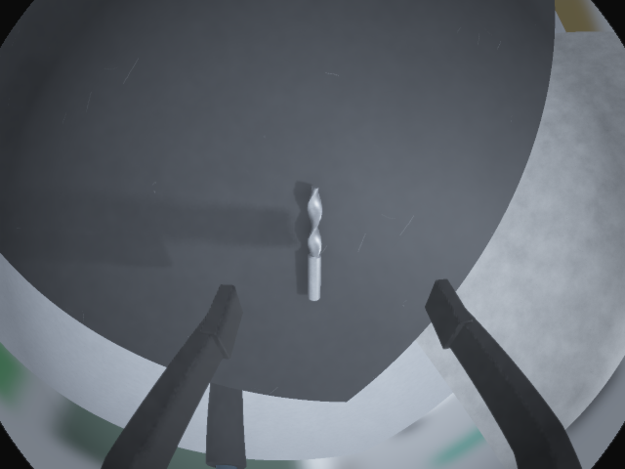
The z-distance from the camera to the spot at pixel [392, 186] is 13 cm.
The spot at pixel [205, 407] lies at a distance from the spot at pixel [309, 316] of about 241 cm.
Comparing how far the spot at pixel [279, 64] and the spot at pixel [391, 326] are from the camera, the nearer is the spot at pixel [279, 64].
